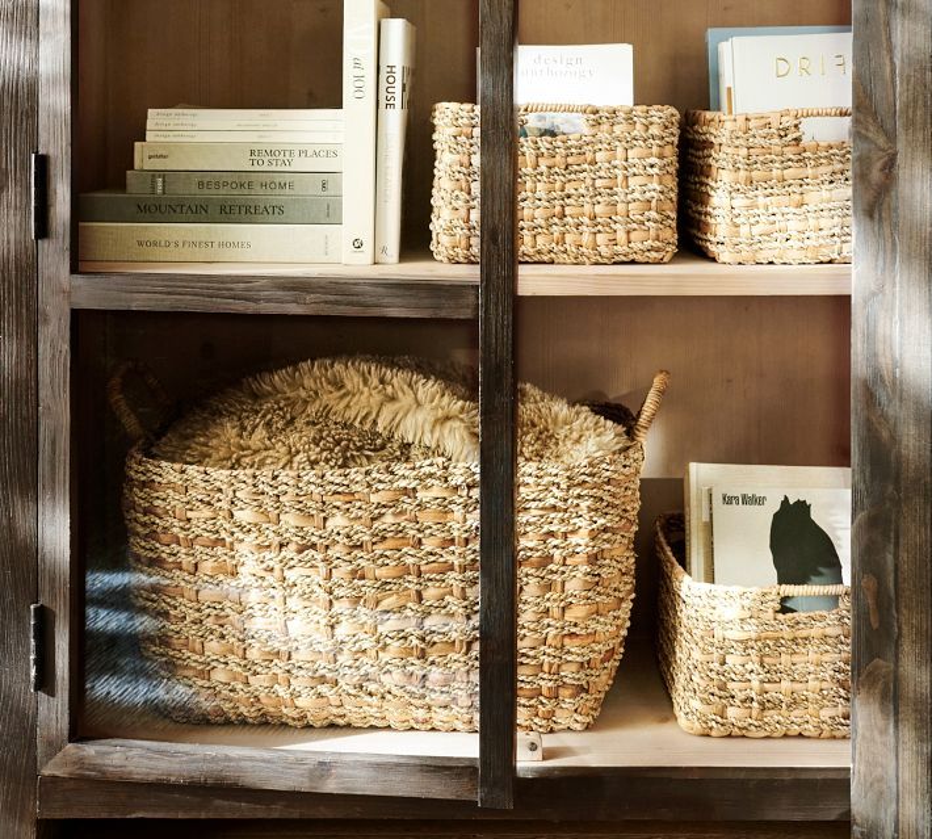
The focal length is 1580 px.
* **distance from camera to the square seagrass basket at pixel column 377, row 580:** 1.69m.
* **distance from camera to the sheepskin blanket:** 1.73m.
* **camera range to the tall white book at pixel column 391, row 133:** 1.67m.
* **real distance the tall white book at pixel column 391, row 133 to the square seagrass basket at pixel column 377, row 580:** 0.48m.
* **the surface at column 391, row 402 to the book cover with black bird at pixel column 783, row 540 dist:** 0.47m.
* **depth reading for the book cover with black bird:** 1.79m.
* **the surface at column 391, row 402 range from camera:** 1.74m.
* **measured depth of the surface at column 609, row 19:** 1.88m.
